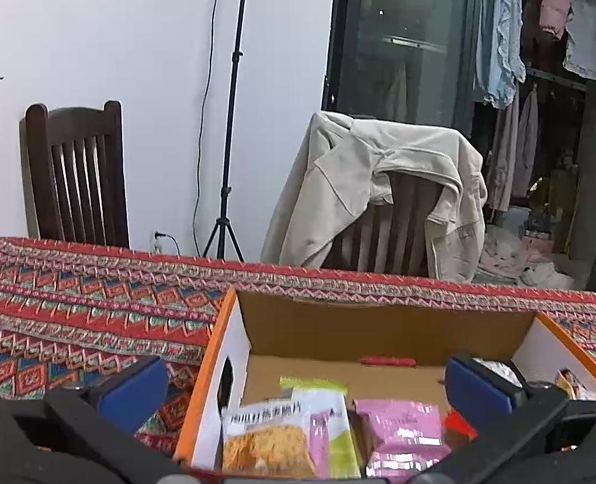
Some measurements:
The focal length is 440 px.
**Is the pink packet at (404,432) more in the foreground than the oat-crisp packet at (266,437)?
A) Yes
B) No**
B

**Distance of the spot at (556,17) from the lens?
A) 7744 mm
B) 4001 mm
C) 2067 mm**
C

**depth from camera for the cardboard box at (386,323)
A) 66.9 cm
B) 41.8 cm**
B

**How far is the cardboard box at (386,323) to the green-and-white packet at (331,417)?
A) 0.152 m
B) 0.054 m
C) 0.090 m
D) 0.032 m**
A

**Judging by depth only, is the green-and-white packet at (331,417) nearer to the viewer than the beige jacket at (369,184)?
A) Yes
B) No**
A

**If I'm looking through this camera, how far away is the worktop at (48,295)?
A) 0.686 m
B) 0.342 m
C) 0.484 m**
C

